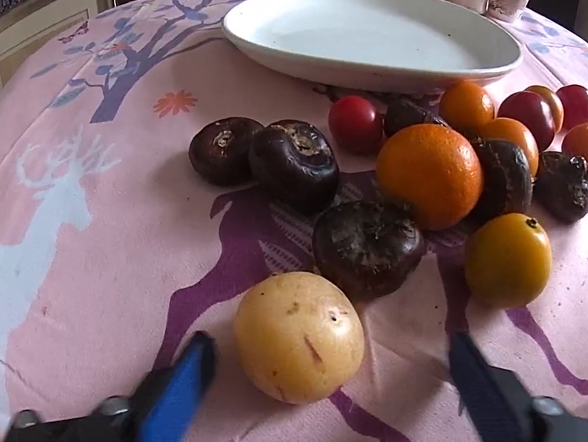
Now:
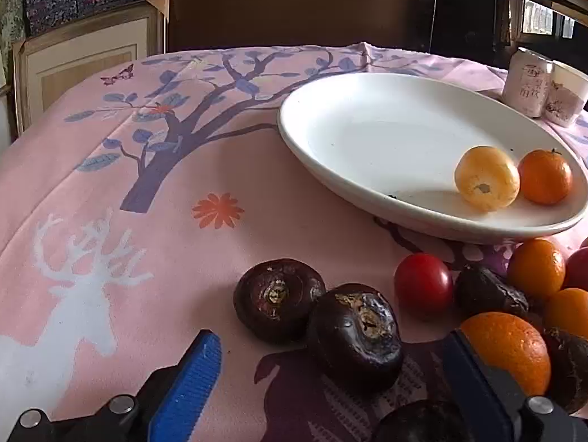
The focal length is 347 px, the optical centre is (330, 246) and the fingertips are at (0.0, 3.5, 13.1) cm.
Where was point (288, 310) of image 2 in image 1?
[233, 149]
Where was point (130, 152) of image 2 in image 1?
[95, 83]
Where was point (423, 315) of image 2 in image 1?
[358, 149]
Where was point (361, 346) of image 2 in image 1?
[296, 158]
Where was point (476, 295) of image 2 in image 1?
[403, 121]
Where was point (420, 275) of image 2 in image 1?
[350, 111]
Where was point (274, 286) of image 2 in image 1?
[222, 135]
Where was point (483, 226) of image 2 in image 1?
[408, 69]
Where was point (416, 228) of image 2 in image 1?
[346, 83]
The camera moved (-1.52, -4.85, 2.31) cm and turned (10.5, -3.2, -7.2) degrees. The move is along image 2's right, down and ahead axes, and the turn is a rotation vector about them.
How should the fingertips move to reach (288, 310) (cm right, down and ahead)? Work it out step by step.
Same point in image 1: (233, 149)
Lens distortion: small
With the camera's turn undone = (233, 149) rotated by (-10.5, 3.2, 7.2) degrees = (265, 206)
Disparity in y = 206 - 310 = -104 px
Pixels from centre = 206 - 246 = -40 px
Depth = (focal length · move down - pixels from centre · move ahead) / disparity = (347 · (-4.85) - (-40) · 2.31) / (-104) = (-1682.95 - (-92.4)) / (-104) = -1590.55 / (-104) = 15.3 cm
Right of the camera = (x - centre x) · depth / focal length = (288 - 330) · 15.3 / 347 = -1.9 cm
Down from the camera = (y - centre y) · depth / focal length = (310 - 246) · 15.3 / 347 = 2.8 cm
Offset = (right, down, depth) - fingertips = (-1.9, 2.8, 15.3) - (0.0, 3.5, 13.1) = (-1.9, -0.7, 2.2) cm
Between the fingers? no
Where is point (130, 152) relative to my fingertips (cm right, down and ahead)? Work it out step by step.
Same point in image 1: (95, 83)
Lens distortion: too large to triangulate
Estimated depth ≈ 25.5 cm
Right of the camera ≈ -17.1 cm
Down from the camera ≈ -8.0 cm
Offset = (right, down, depth) - fingertips = (-17.1, -8.0, 25.5) - (0.0, 3.5, 13.1) = (-17.1, -11.5, 12.4) cm
Between the fingers? no
